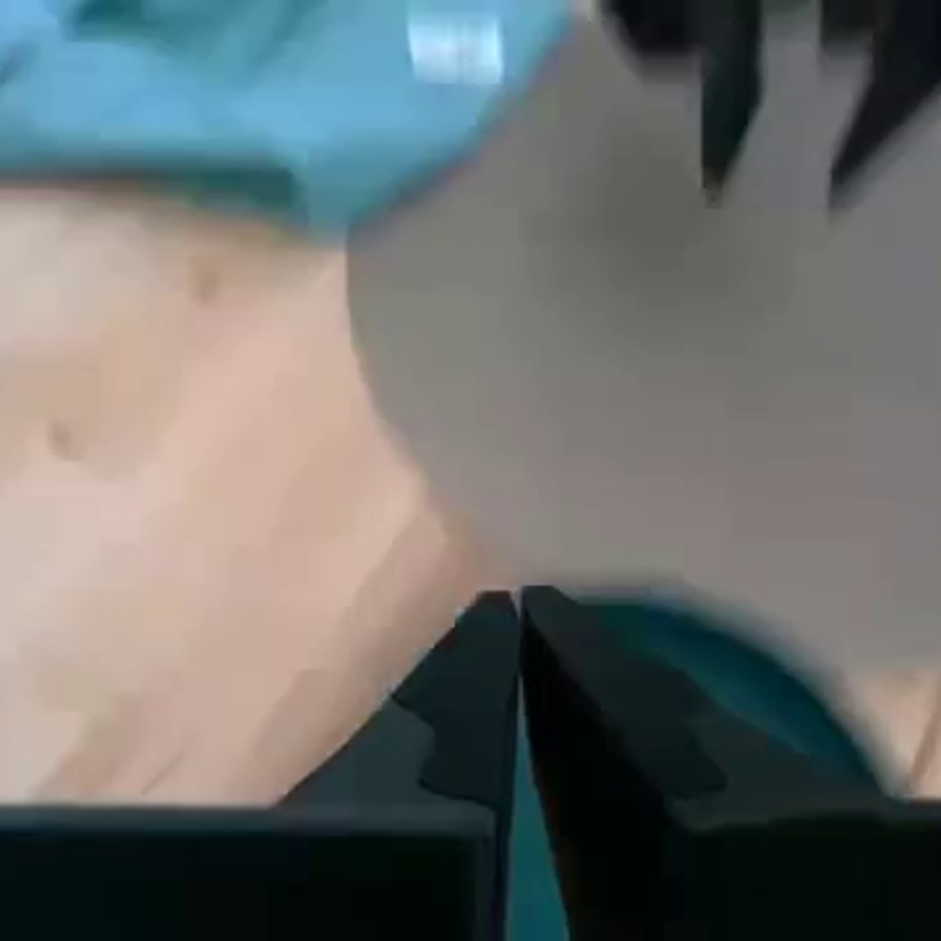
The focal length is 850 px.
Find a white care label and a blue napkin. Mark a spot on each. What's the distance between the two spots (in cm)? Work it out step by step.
White care label: at (453, 40), depth ~ 48.7 cm
Blue napkin: at (286, 105), depth ~ 43.8 cm
Gap across the image ~ 10.6 cm
Depth gap = 48.7 - 43.8 = 4.9 cm
Straight-line distance = sqrt(gap across the image**2 + depth gap**2) = sqrt(10.6**2 + 4.9**2) = 11.7 cm
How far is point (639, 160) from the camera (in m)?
0.47
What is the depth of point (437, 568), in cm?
34.9
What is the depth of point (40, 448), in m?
0.35
